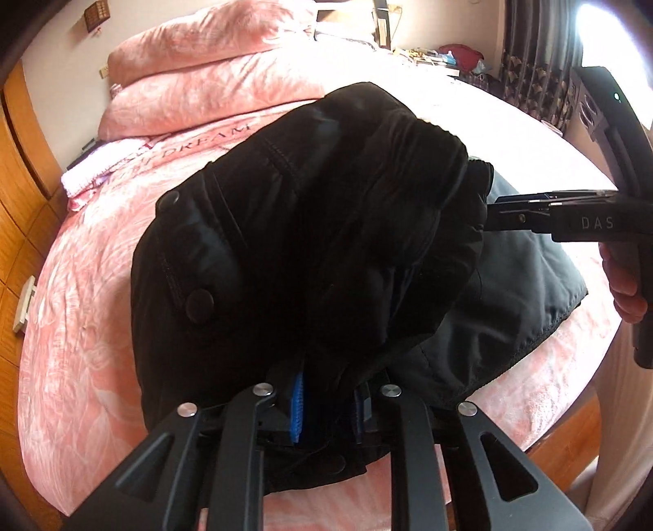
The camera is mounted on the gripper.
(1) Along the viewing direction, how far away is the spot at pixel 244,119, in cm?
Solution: 45.8cm
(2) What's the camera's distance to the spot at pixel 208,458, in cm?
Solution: 5.8cm
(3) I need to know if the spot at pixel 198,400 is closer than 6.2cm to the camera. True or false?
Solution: false
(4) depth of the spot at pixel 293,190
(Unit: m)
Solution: 0.123m
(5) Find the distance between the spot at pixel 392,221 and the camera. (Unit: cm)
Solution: 9.1cm
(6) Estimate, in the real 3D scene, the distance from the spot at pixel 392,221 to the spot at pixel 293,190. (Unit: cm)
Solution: 5.8cm
